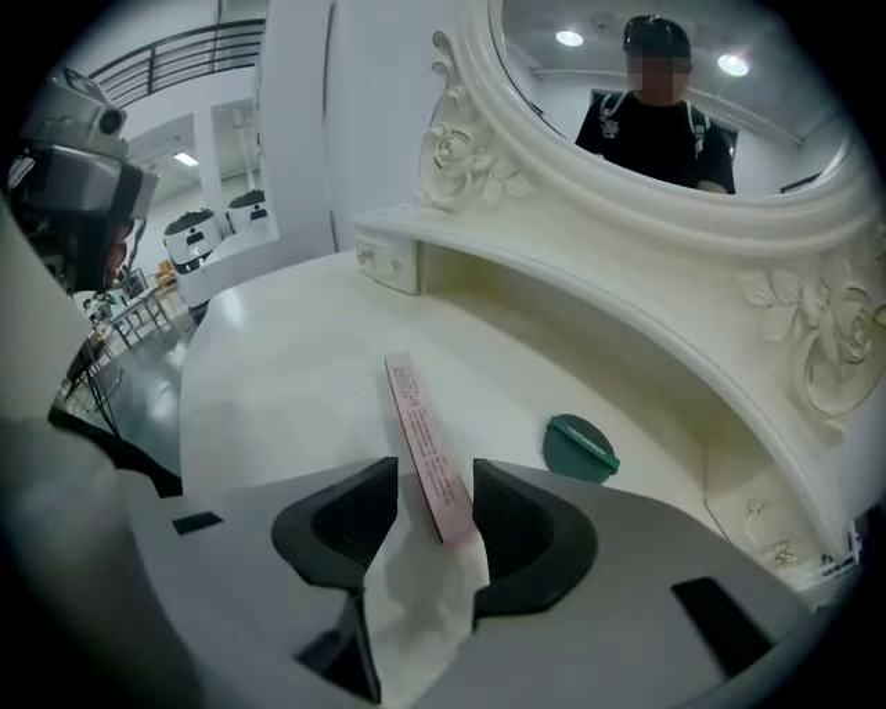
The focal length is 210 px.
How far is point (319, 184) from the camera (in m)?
0.646
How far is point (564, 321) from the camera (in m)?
0.233
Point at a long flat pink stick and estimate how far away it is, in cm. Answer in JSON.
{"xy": [424, 445], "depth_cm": 11.1}
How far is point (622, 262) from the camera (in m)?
0.161
